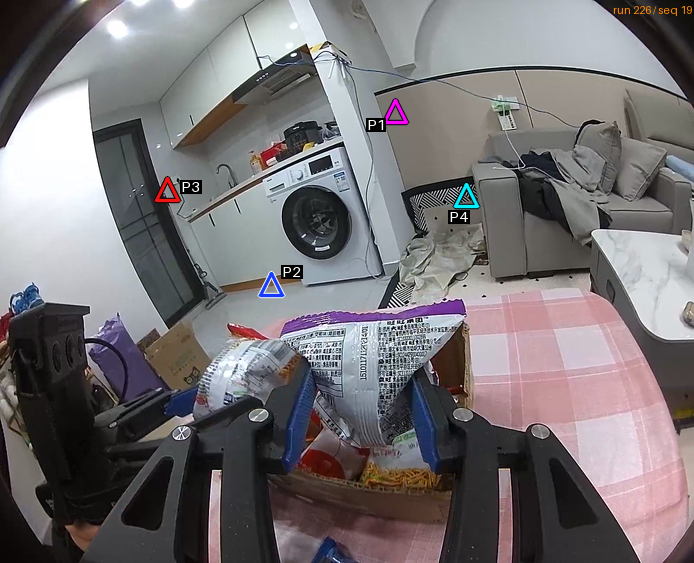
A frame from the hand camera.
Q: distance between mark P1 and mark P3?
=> 2632 millimeters
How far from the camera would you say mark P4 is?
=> 2220 millimeters
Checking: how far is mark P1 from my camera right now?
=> 2083 millimeters
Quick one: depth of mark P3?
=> 2287 millimeters
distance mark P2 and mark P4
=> 2164 millimeters
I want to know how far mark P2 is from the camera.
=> 2713 millimeters
